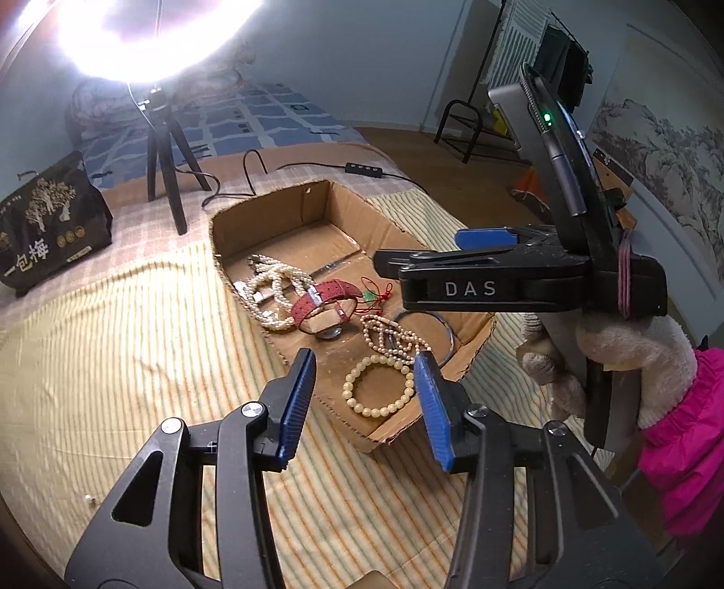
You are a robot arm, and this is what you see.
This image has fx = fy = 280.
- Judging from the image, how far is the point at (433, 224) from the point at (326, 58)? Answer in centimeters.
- 152.9 centimeters
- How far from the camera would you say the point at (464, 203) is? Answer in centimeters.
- 124.7 centimeters
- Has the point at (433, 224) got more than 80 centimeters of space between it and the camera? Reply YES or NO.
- NO
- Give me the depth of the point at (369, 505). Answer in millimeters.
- 171 millimeters
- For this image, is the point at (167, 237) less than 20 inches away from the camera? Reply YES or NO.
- YES
